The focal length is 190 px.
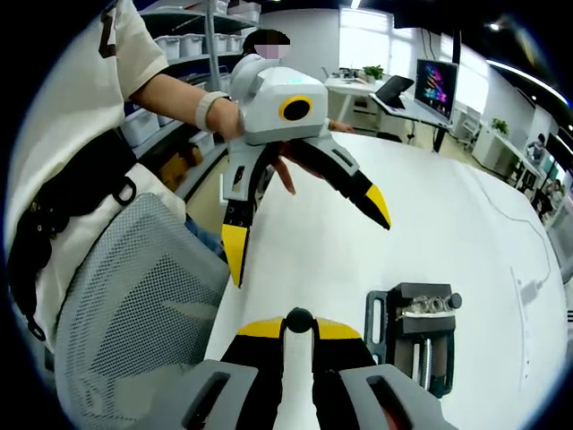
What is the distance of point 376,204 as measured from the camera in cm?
18.0

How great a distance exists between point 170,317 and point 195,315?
0.129 feet

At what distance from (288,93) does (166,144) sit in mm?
1685

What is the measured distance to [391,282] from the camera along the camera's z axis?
0.761 ft

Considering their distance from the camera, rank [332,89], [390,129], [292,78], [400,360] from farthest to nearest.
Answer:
[390,129] → [332,89] → [400,360] → [292,78]

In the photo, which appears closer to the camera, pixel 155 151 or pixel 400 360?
pixel 400 360

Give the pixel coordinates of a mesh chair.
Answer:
(135, 295)

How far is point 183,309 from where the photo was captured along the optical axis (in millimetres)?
203

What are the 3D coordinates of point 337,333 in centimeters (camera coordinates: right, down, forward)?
(2.2, 5.4, 8.4)

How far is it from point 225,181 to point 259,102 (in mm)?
74

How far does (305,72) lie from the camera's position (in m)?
2.963

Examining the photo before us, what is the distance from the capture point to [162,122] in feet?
3.286

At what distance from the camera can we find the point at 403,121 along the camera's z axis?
215.1 centimetres

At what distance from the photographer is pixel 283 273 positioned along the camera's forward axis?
0.250 m

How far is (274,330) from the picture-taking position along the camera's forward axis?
0.281 feet

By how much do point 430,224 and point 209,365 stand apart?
38.1 centimetres

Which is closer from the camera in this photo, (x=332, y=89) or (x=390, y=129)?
(x=332, y=89)

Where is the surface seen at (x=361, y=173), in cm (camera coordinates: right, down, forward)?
(6.9, -5.7, 18.6)
